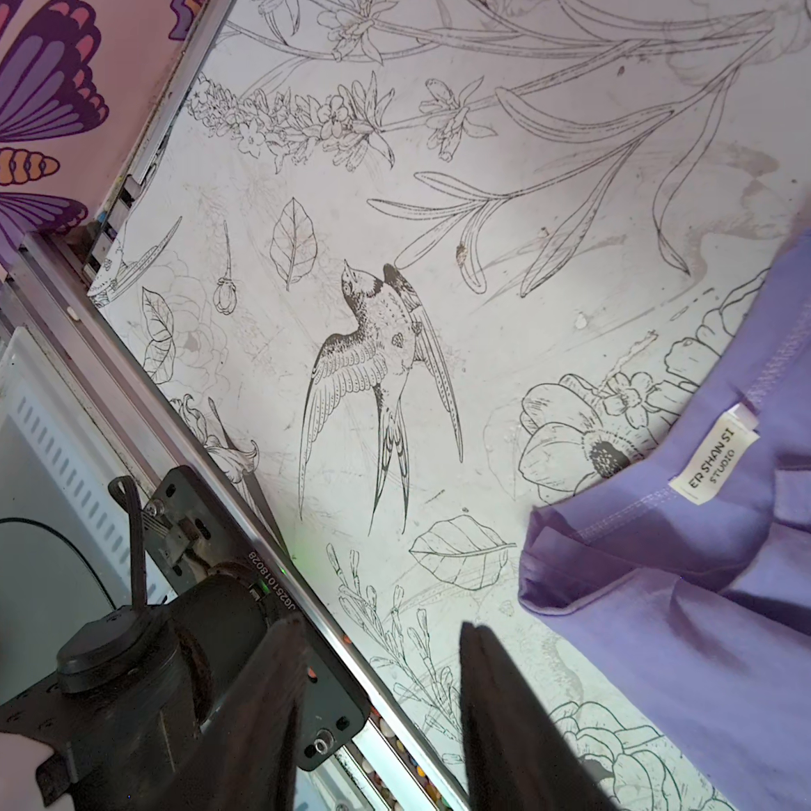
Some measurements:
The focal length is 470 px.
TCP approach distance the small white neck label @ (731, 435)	11.4 cm
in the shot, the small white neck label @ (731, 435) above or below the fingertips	Above
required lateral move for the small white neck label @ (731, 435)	Right
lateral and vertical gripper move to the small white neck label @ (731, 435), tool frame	15.5 cm right, 2.5 cm down
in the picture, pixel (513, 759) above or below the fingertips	Below
